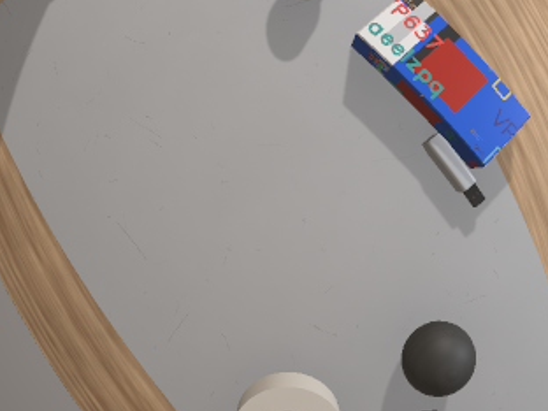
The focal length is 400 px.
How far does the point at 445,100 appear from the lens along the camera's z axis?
0.189m

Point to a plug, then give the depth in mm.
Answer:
(454, 167), 198 mm

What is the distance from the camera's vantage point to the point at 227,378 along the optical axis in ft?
0.722

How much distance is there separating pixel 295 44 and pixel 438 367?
7.41 inches

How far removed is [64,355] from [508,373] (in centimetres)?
29.8

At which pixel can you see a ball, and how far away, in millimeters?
[438,359], 175 millimeters

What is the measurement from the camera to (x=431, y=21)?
0.188m

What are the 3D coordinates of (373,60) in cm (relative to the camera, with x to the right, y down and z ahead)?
(5.2, -8.0, 20.3)

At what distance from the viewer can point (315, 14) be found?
0.211 meters

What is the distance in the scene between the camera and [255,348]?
21.9 cm

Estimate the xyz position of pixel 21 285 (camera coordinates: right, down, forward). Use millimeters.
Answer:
(-169, 45, 225)

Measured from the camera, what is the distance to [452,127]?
19.0cm

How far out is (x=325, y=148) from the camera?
0.700 feet

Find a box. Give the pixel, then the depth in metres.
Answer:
(441,78), 0.189 metres

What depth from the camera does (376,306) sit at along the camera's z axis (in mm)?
215

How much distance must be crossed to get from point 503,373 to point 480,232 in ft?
0.320
